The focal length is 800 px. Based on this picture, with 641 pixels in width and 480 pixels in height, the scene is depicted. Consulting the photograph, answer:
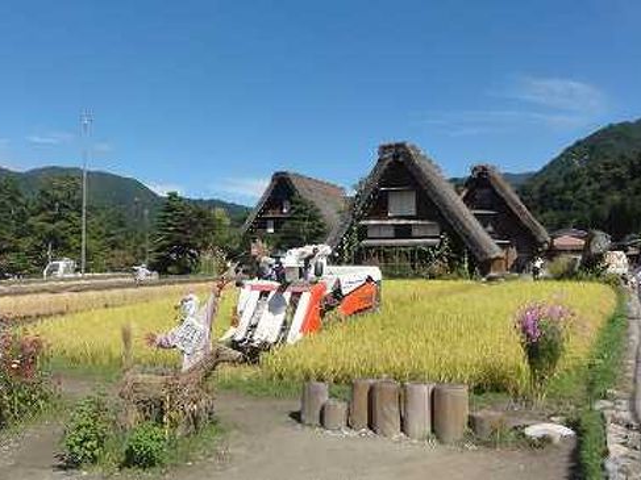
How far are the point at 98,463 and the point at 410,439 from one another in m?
2.84

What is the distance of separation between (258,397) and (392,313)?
5.95m

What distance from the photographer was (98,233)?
61672mm

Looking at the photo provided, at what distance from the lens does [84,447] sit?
6.91 meters

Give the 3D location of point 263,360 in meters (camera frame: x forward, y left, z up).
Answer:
(10.97, 0.77, -1.66)

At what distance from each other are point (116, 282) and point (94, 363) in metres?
20.3

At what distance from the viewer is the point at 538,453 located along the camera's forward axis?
7.02 meters

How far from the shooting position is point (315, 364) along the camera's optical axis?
10405 millimetres

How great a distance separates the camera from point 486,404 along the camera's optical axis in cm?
890

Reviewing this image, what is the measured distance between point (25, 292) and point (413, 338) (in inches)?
660

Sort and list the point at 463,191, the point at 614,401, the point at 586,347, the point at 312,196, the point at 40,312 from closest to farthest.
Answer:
the point at 614,401
the point at 586,347
the point at 40,312
the point at 463,191
the point at 312,196

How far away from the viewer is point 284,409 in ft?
29.9

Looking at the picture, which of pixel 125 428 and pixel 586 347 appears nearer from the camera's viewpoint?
pixel 125 428

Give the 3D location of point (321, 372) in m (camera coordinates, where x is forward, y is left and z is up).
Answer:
(10.28, -0.02, -1.71)

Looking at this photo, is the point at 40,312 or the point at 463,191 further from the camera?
the point at 463,191

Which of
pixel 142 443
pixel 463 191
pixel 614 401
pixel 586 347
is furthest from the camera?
pixel 463 191

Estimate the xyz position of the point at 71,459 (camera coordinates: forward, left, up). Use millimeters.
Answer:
(7074, 2176, -1924)

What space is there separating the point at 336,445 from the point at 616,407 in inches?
115

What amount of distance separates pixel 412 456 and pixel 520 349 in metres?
3.90

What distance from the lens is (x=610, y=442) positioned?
263 inches

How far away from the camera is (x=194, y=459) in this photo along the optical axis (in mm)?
7133

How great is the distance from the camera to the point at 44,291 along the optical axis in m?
25.3

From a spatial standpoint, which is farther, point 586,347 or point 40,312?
point 40,312
